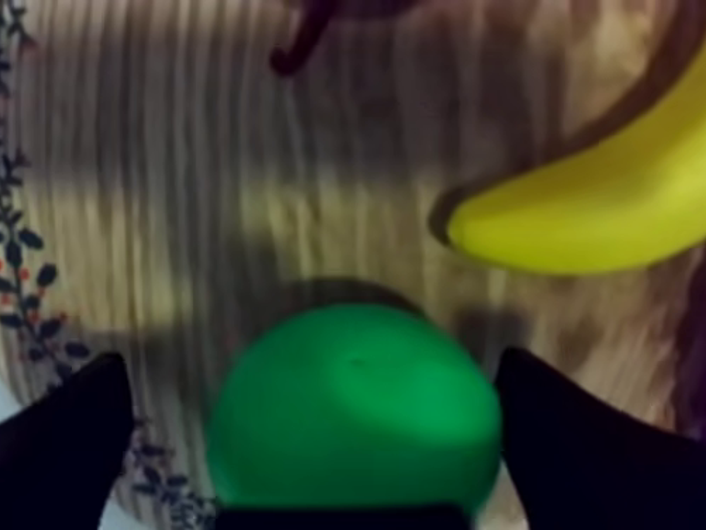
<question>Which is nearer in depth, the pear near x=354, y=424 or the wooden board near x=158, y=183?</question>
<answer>The pear</answer>
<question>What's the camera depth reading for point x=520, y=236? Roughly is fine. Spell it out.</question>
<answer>Twelve centimetres</answer>
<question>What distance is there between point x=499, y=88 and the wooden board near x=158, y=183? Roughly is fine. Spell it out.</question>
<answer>Nine centimetres</answer>
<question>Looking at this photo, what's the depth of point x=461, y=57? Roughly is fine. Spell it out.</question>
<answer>Thirteen centimetres</answer>
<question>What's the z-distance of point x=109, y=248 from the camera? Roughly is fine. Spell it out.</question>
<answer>Fourteen centimetres</answer>
